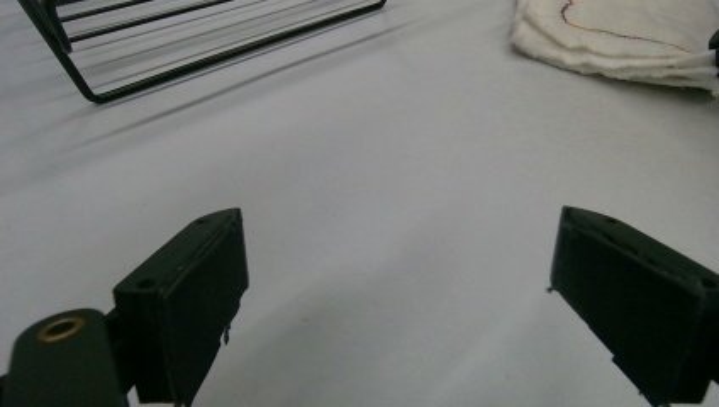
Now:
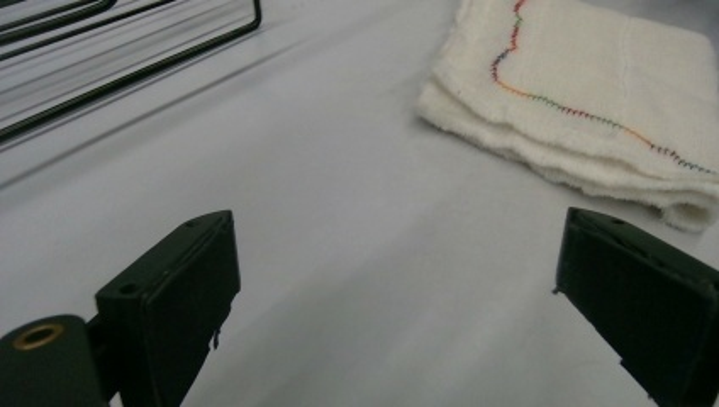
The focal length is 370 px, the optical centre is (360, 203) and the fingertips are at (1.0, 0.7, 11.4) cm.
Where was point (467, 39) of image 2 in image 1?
out of view
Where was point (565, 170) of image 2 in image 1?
[635, 66]
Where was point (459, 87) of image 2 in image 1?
[545, 23]
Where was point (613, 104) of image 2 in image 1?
[656, 32]
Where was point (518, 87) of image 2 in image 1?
[583, 25]
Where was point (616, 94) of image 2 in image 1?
[656, 26]
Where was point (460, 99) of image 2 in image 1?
[546, 32]
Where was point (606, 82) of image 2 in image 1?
[646, 20]
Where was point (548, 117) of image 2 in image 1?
[612, 41]
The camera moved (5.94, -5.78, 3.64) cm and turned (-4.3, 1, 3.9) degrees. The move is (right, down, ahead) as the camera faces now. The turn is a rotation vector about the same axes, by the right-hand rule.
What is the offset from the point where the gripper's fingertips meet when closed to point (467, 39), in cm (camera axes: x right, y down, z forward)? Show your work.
In image 1: out of view, so can't triangulate
Depth by eye ≈ 20.3 cm
Right of the camera = (x - centre x) * depth / focal length = (467 - 360) * 20.3 / 370 = 5.9 cm
Down from the camera = (y - centre y) * depth / focal length = (39 - 203) * 20.3 / 370 = -9.0 cm
From the fingertips = (right, down, depth) - fingertips = (5.9, -9.0, 20.3) - (1.0, 0.7, 11.4) = (4.9, -9.7, 8.9) cm
Is that point where the fingertips would close? no
